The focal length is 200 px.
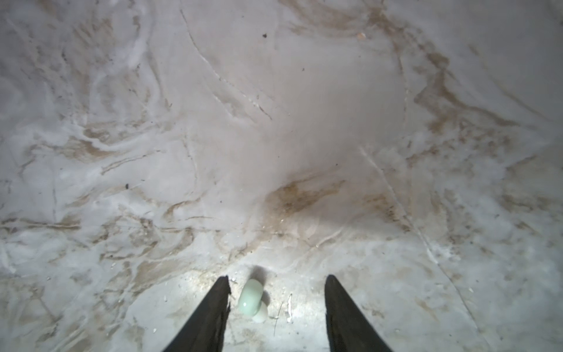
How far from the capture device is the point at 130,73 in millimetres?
151

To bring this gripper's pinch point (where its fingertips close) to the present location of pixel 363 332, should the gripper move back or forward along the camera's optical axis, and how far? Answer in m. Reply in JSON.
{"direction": "back", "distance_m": 0.033}

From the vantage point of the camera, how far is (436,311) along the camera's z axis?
131 mm

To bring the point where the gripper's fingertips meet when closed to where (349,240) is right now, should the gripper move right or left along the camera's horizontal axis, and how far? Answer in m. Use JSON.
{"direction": "right", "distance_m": 0.051}

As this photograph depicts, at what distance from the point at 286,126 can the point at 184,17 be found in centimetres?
10.6

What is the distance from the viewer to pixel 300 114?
13.6 centimetres

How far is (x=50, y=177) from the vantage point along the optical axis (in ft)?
0.536

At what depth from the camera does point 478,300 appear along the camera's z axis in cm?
12.7

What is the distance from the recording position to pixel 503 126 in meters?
0.121

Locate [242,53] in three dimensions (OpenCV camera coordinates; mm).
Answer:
(-25, -80, 139)

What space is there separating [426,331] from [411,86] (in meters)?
0.153

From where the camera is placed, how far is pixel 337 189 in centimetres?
13.5

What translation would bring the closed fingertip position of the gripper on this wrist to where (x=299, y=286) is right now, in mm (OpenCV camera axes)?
(17, 25, 47)

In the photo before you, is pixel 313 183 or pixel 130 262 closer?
pixel 313 183

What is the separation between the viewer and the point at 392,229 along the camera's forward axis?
0.433ft

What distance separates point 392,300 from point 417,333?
0.026 meters

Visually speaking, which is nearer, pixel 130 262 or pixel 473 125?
pixel 473 125

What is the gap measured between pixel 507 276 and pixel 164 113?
255 mm

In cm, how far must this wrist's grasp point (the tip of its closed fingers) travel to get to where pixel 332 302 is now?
2.7

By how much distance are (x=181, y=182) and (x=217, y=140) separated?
4.1 centimetres

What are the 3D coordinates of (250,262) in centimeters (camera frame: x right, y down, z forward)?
(-2.0, 6.1, 14.5)

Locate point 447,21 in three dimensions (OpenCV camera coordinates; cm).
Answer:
(10.6, -9.0, 12.3)

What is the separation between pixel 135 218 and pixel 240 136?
0.104 m

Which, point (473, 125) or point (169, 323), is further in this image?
point (169, 323)

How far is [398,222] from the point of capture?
0.431 feet
